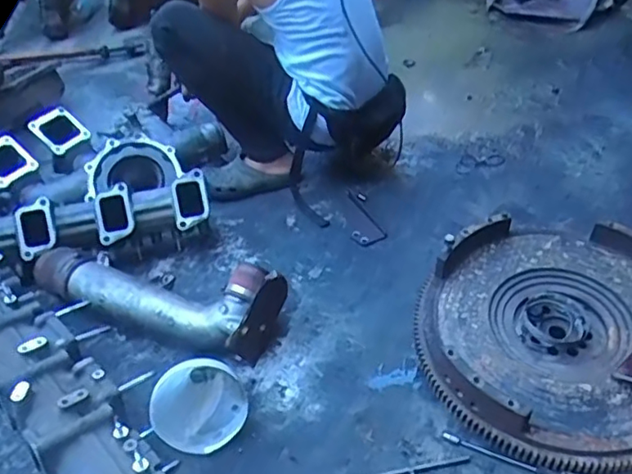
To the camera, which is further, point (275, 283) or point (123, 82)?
point (123, 82)

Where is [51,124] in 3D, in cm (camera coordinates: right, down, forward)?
(-59.9, -25.2, 140.6)

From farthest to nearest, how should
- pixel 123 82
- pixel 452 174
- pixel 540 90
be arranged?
1. pixel 123 82
2. pixel 540 90
3. pixel 452 174

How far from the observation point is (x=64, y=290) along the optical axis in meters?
1.15

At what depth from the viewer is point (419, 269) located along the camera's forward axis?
1167 millimetres

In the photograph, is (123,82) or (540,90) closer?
(540,90)

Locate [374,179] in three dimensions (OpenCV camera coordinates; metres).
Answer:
(0.136, -0.132, 1.373)

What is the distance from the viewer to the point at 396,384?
3.262ft

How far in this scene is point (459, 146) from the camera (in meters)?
1.44

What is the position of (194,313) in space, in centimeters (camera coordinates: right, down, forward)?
(-20.9, 13.3, 103.8)

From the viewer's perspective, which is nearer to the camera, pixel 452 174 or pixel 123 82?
pixel 452 174

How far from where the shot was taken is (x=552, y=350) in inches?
36.91

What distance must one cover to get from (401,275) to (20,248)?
733mm

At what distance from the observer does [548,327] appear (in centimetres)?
98.7

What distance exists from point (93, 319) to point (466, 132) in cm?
95.1

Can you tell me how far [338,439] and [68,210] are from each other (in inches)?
27.12

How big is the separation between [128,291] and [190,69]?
47.0cm

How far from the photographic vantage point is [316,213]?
1330 millimetres

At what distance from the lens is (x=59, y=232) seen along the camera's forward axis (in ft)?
3.89

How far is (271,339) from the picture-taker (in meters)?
1.09

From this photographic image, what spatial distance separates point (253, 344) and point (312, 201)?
42.3 cm

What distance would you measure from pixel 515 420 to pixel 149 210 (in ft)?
2.60

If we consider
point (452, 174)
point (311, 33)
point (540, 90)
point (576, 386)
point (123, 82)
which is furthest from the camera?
point (123, 82)
